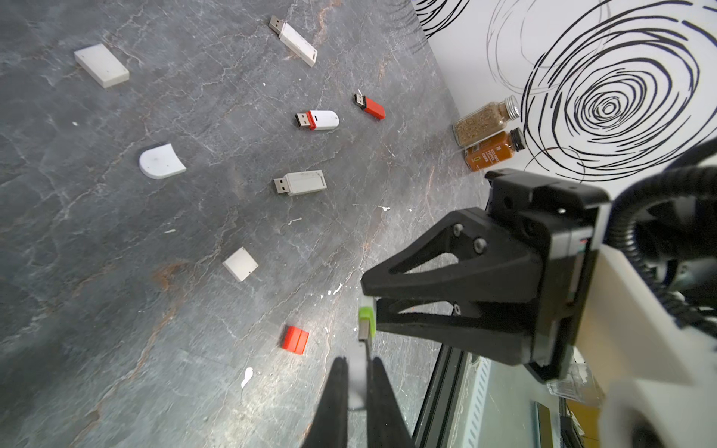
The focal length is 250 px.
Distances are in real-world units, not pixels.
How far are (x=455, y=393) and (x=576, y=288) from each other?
29.1 cm

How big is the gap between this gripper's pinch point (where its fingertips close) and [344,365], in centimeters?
1.0

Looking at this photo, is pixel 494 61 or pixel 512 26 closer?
pixel 512 26

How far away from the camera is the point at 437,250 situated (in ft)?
0.507

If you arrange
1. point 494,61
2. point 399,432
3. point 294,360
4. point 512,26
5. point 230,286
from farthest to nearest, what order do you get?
point 494,61
point 512,26
point 294,360
point 230,286
point 399,432

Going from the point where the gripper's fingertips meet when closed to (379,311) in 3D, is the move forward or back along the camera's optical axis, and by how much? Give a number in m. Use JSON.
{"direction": "forward", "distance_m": 0.044}

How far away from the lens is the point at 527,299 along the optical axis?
0.370ft

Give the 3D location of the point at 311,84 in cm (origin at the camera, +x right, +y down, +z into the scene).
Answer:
(-5.0, -14.7, 27.6)

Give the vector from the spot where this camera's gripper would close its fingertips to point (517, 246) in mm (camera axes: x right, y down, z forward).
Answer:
(73, -42, 18)

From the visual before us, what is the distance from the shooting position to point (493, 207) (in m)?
0.146

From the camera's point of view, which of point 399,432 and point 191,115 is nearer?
point 399,432

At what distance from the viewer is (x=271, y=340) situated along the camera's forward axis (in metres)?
0.190

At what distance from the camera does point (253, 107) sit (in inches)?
8.70

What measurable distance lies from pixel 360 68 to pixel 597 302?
1.155 feet

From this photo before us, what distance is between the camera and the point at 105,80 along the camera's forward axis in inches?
5.89

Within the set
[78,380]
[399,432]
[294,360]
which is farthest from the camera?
[294,360]

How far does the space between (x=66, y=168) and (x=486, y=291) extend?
22.5cm

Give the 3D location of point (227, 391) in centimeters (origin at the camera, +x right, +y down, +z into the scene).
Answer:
(-8.4, 10.1, 16.5)

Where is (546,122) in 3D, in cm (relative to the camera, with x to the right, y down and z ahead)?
(43.1, -22.1, 56.7)

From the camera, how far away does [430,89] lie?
50.1 centimetres

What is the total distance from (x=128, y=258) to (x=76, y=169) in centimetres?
5.2

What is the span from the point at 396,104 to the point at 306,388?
37.3 cm

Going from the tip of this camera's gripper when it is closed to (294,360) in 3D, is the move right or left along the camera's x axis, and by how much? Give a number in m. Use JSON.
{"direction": "left", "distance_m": 0.049}

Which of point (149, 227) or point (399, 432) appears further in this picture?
point (149, 227)

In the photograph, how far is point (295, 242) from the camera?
0.222 meters

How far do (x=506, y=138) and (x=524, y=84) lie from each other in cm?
16.0

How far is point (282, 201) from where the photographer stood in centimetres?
22.2
